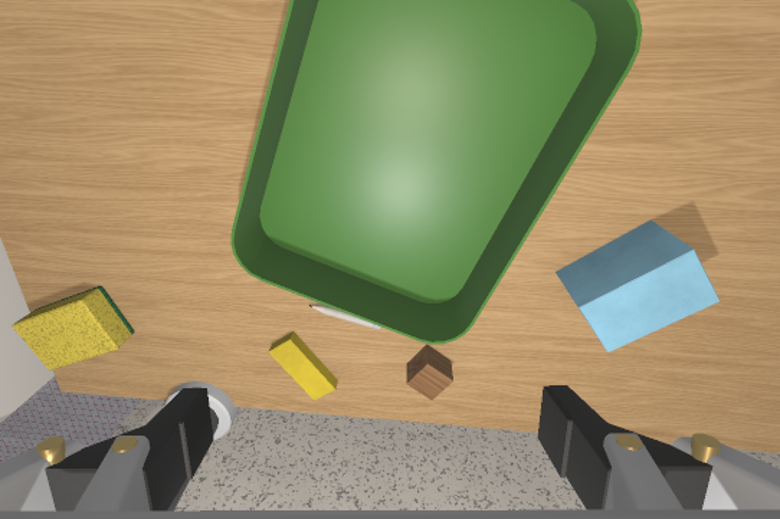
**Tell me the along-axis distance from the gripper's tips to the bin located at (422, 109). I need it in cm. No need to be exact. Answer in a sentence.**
To be level with the bin located at (422, 109), the gripper must still advance 32 centimeters.

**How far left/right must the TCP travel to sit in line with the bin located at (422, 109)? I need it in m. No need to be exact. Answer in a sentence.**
The lateral offset of the bin located at (422, 109) from the gripper fingertips is 0.04 meters right.

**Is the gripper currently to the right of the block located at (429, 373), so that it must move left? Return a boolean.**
False

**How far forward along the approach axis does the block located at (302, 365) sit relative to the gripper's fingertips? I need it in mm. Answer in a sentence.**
In the gripper's forward direction, the gap from the tips to the block located at (302, 365) measures 364 millimeters.

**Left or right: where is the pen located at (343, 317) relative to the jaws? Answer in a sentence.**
To bring the tool in line with the pen located at (343, 317), nudge it left.

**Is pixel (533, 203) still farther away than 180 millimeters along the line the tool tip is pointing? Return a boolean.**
True

